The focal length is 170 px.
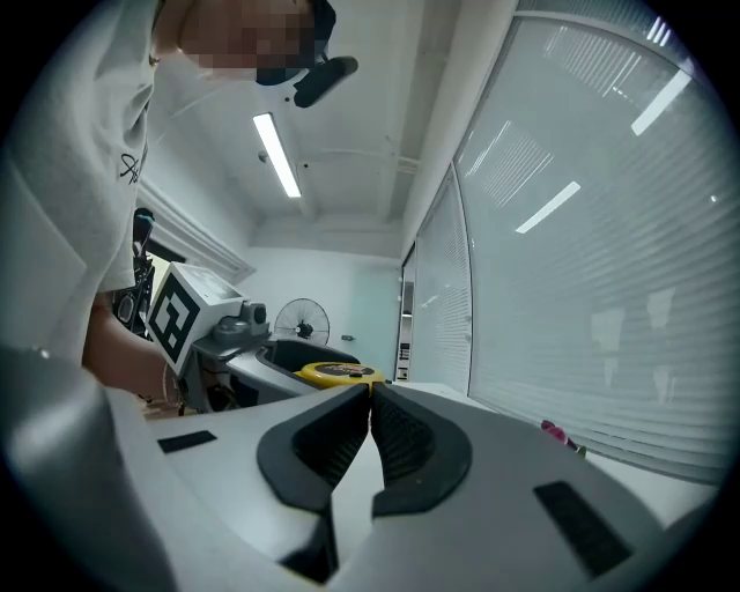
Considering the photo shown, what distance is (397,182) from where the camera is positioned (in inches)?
99.79

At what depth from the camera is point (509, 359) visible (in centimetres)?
52.3

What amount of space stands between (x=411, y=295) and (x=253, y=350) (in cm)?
288.9

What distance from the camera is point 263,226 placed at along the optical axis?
316.6cm

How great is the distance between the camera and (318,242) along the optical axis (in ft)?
10.128

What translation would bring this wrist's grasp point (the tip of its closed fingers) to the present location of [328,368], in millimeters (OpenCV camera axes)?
(-30, 9, 39)

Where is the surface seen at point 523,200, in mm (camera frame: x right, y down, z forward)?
(564, -362, 480)

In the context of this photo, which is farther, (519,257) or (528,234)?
(519,257)

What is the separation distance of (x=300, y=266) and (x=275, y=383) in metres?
3.157

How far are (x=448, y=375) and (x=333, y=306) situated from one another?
2.165 m

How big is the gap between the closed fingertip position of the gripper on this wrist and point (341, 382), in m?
0.019

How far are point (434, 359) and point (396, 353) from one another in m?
1.553

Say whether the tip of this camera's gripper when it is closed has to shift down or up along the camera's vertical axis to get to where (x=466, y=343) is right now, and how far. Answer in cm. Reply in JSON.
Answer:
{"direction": "down", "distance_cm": 18.2}

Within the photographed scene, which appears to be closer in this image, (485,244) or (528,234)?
(528,234)

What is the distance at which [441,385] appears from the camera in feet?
3.062

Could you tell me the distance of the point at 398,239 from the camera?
10.439 ft

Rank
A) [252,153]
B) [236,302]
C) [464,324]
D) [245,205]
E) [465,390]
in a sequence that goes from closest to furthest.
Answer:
1. [236,302]
2. [465,390]
3. [464,324]
4. [252,153]
5. [245,205]

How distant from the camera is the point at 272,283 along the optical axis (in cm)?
285.8

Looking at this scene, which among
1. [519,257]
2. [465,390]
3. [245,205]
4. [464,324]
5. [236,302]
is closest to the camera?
[236,302]

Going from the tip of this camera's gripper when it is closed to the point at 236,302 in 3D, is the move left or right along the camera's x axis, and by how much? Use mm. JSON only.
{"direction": "left", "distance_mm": 119}

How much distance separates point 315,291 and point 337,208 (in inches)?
67.59

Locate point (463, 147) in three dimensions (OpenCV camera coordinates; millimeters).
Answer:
(636, -1046, 912)

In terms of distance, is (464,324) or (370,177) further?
(370,177)

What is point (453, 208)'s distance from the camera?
1.118m

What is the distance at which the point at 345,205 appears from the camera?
310.1 cm

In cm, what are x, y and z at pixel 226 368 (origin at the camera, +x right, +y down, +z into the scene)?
(-10.2, 4.9, 9.7)

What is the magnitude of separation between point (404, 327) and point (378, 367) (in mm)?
743
